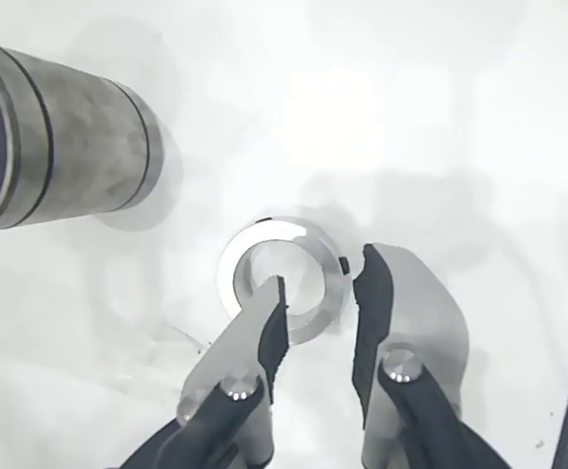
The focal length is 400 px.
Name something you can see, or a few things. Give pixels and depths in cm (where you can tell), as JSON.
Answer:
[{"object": "flat metal ring", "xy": [250, 242]}, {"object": "grey metal cylinder", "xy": [14, 133], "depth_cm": 10.4}]

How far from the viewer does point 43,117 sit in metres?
0.112

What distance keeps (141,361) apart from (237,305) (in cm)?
6.4

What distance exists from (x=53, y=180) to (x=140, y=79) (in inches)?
2.44

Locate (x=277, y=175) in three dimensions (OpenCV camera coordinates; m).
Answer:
(-0.003, -0.022, 0.154)

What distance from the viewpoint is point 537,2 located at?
0.401ft

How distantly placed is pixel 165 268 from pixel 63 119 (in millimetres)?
72

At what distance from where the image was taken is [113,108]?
0.141 metres

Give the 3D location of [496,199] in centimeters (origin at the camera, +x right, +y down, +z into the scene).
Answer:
(7.6, -1.3, 13.5)

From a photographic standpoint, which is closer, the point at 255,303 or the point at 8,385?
the point at 255,303

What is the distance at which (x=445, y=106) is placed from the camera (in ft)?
0.442

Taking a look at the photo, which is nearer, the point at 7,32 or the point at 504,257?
the point at 504,257

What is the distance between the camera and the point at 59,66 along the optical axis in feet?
0.431

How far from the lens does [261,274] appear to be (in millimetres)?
163

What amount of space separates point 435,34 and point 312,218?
77mm

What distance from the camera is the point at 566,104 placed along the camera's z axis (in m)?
0.124

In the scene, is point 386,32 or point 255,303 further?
point 386,32

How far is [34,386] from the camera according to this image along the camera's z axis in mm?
203
